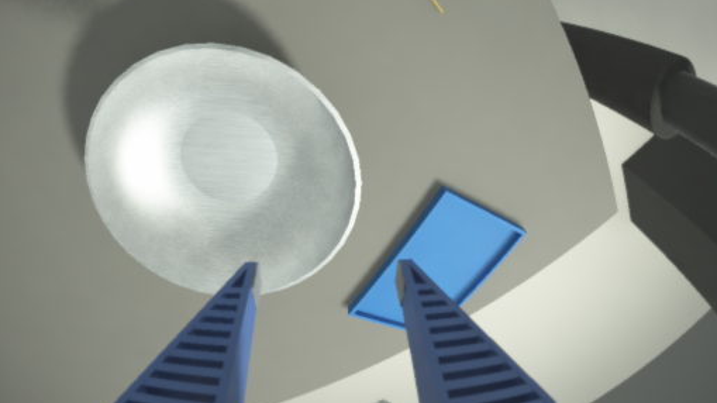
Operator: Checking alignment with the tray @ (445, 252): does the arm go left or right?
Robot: right
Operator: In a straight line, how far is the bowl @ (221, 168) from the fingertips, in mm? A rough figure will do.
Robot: 159
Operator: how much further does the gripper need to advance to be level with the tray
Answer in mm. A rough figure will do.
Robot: 142
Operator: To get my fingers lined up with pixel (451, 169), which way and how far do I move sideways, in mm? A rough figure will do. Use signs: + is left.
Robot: -104
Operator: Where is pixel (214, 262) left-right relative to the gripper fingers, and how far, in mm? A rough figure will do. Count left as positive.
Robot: 91
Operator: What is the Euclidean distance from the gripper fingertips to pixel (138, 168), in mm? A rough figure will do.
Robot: 189
